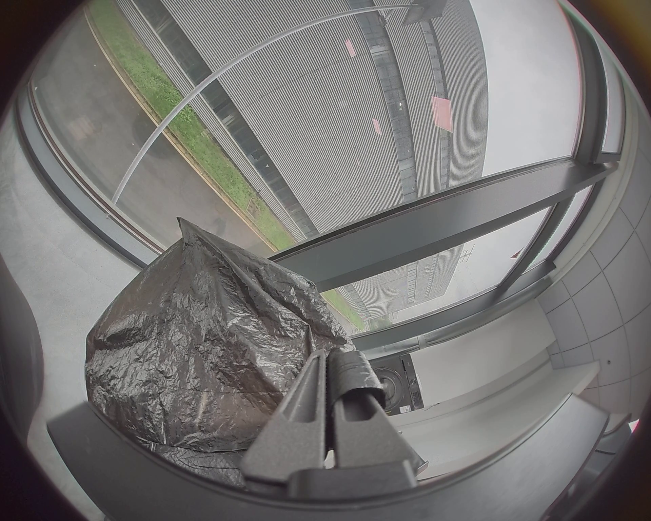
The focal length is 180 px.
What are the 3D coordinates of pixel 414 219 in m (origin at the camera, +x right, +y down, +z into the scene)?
(0.268, -0.126, 0.492)

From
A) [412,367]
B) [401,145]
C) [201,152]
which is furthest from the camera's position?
[412,367]

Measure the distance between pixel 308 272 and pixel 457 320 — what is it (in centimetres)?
186.4

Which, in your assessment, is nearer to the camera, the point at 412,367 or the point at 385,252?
the point at 385,252

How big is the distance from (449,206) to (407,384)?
175.4cm

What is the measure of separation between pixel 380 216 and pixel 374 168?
154 mm

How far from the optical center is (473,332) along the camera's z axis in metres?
1.641

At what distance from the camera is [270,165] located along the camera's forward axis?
0.392 meters

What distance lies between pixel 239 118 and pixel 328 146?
0.710ft

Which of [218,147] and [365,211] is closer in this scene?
[218,147]

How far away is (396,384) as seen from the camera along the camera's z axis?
148.1 cm

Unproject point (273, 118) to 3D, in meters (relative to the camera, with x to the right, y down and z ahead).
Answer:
(-0.116, -0.315, 0.312)

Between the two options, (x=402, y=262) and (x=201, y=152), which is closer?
(x=201, y=152)

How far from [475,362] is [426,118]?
2320mm

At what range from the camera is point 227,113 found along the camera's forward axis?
0.927 feet

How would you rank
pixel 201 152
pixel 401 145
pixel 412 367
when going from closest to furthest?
1. pixel 201 152
2. pixel 401 145
3. pixel 412 367

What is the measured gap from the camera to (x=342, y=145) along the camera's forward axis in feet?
1.287

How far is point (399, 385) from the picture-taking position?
1460mm

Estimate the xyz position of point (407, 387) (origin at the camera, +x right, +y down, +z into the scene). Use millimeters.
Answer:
(810, 1253, 1413)

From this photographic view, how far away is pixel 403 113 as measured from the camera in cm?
45.1

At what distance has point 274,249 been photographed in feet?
2.048

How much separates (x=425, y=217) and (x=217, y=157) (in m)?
0.592

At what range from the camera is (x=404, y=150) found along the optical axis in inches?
18.16
